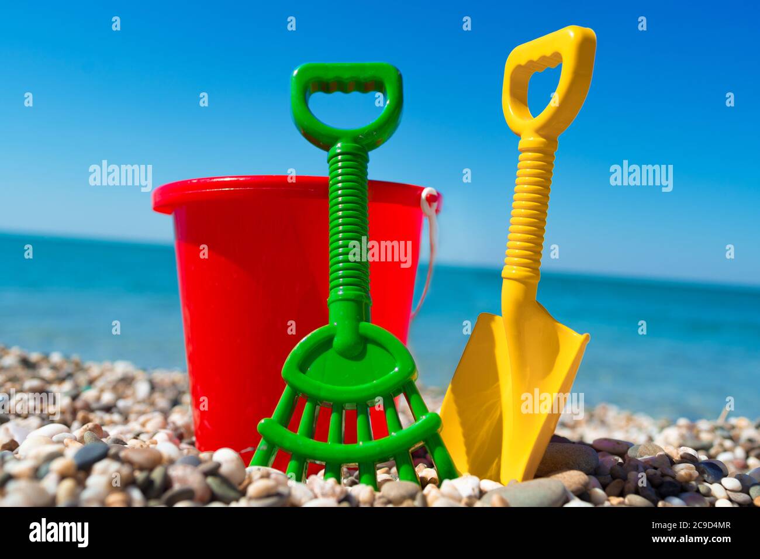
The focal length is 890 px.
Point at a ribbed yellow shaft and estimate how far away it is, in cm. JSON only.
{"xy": [529, 210], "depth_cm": 45.0}
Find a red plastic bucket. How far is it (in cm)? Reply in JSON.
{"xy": [269, 287], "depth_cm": 49.0}
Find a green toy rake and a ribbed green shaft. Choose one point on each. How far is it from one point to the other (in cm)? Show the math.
Green toy rake: pixel (348, 333), depth: about 45.4 cm
Ribbed green shaft: pixel (349, 223), depth: about 45.9 cm
Gap across the image: about 5.6 cm
Depth gap = 45.9 - 45.4 = 0.5 cm
Total distance = sqrt(gap across the image^2 + depth gap^2) = sqrt(5.6^2 + 0.5^2) = 5.6 cm
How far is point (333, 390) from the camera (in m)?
0.447
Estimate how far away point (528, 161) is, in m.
0.453
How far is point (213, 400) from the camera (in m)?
0.511
